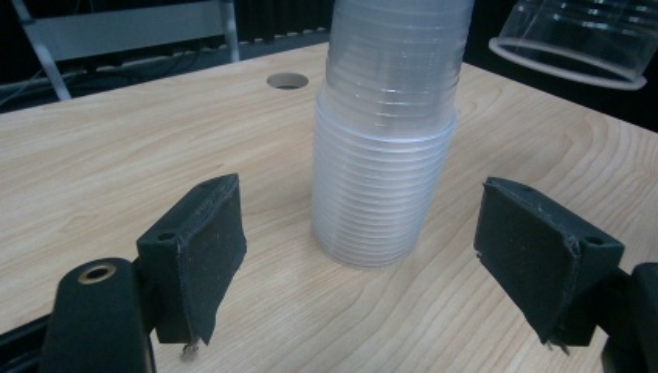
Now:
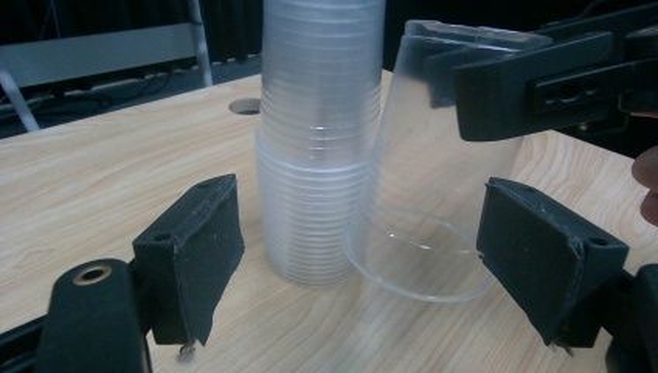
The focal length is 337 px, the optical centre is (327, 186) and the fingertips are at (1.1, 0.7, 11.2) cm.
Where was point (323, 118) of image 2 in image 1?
[399, 80]
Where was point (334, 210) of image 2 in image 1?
[397, 186]
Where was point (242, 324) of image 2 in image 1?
[290, 303]
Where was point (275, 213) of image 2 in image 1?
[329, 185]
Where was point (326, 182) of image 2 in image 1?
[393, 154]
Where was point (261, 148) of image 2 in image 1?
[322, 110]
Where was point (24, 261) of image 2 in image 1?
[69, 226]
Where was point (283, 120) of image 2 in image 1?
[352, 81]
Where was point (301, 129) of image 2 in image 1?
[372, 91]
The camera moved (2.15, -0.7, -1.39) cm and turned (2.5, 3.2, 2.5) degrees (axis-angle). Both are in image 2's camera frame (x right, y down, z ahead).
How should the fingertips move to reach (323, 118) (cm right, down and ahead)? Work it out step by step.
Match in image 1: (399, 80)
Lens distortion: small
Corrected for the turn = (399, 80) rotated by (-2.5, -3.2, -2.5) degrees = (375, 94)
Parallax in x = 375 − 323 = 52 px
Pixels from centre = 375 − 327 = 48 px
Depth = (focal length × move right − pixels from centre × move ahead) / parallax = (337 × 2.15 − 48 × (-1.39)) / 52 = (724.55 − (-66.72)) / 52 = 791.27 / 52 = 15.2 cm
Right of the camera = (x − centre x) × depth / focal length = (323 − 327) × 15.2 / 337 = -0.2 cm
Down from the camera = (y − centre y) × depth / focal length = (118 − 186) × 15.2 / 337 = -3.1 cm
From the fingertips = (right, down, depth) − fingertips = (-0.2, -3.1, 15.2) − (1.1, 0.7, 11.2) = (-1.3, -3.8, 4.0) cm
Between the fingers? no
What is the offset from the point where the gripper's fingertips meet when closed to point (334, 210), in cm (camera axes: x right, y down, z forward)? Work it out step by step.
Match in image 1: (397, 186)
Lens distortion: small
Corrected for the turn = (397, 186) rotated by (-2.5, -3.2, -2.5) degrees = (378, 198)
Parallax in x = 378 − 334 = 44 px
Pixels from centre = 378 − 327 = 51 px
Depth = (focal length × move right − pixels from centre × move ahead) / parallax = (337 × 2.15 − 51 × (-1.39)) / 44 = (724.55 − (-70.89)) / 44 = 795.44 / 44 = 18.1 cm
Right of the camera = (x − centre x) × depth / focal length = (334 − 327) × 18.1 / 337 = 0.4 cm
Down from the camera = (y − centre y) × depth / focal length = (210 − 186) × 18.1 / 337 = 1.3 cm
From the fingertips = (right, down, depth) − fingertips = (0.4, 1.3, 18.1) − (1.1, 0.7, 11.2) = (-0.7, 0.6, 6.9) cm
Between the fingers? no
